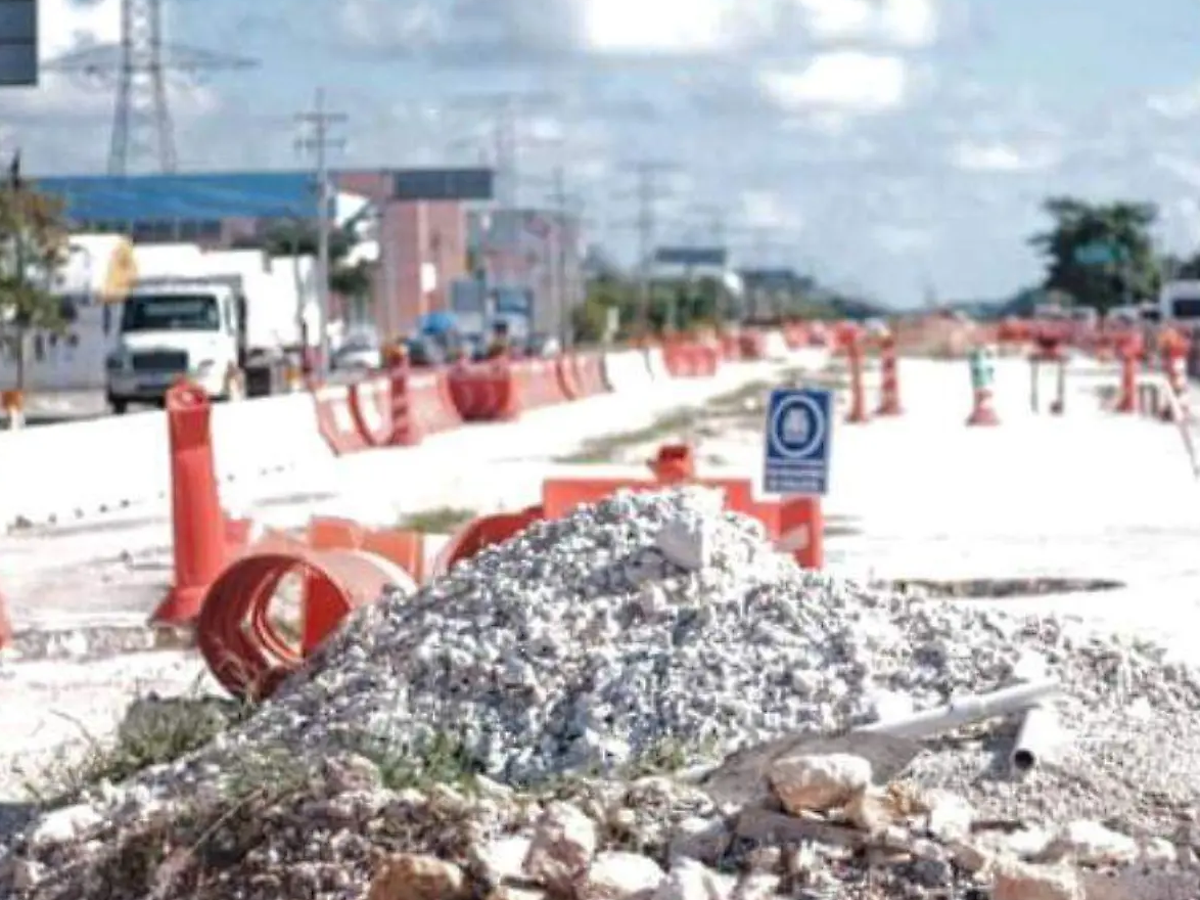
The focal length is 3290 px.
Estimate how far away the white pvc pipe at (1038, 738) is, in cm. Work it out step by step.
Opposite edges: (1046, 703), (1023, 773)
Real size ≈ 22.4 cm
Size in the image = sqrt((1046 - 1023)^2 + (773 - 703)^2) = 74 px
Distance = focal length * real size / size in the image = 3290 * 22.4 / 74 = 995.9 cm
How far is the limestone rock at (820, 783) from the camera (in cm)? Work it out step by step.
Opposite edges: (768, 785), (872, 780)
Real size ≈ 29.2 cm
Size in the image = sqrt((872 - 768)^2 + (785 - 780)^2) = 104 px
Distance = focal length * real size / size in the image = 3290 * 29.2 / 104 = 923.7 cm
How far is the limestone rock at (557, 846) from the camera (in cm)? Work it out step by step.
Opposite edges: (580, 808), (542, 883)
Real size ≈ 23.0 cm
Size in the image = sqrt((580 - 542)^2 + (883 - 808)^2) = 84 px
Distance = focal length * real size / size in the image = 3290 * 23.0 / 84 = 900.8 cm
